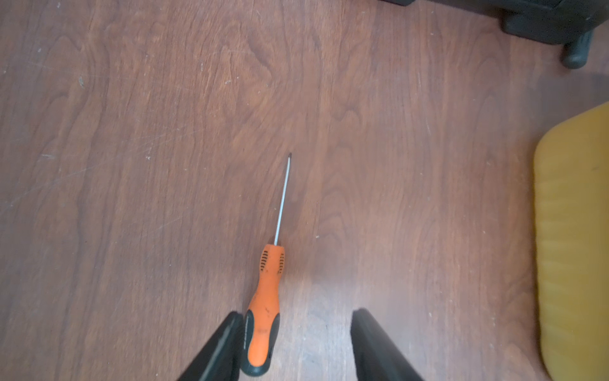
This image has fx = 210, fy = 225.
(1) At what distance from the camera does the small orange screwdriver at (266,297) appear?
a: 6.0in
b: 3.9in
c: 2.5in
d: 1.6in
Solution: a
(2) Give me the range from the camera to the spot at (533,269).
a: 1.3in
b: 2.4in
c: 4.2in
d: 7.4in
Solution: d
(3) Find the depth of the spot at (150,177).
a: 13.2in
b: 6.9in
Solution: b
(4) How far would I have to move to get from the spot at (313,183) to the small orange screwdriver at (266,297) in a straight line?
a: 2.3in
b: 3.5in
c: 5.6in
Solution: b
